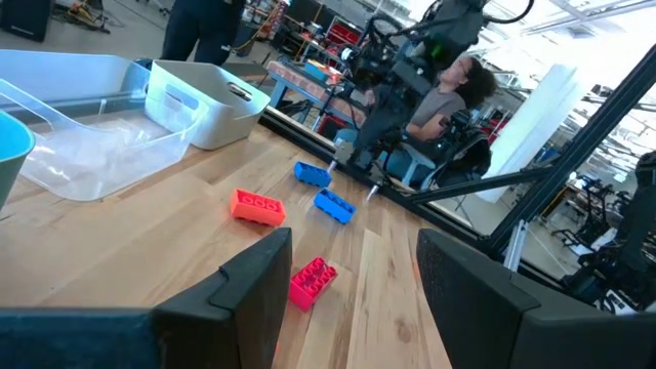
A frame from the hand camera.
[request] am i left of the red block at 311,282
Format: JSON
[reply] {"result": false}
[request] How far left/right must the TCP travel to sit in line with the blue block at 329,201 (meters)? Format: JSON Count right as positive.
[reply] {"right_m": -0.013}
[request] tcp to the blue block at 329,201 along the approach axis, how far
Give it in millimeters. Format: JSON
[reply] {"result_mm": 397}
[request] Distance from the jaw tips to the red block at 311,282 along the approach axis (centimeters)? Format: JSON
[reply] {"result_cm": 19.1}
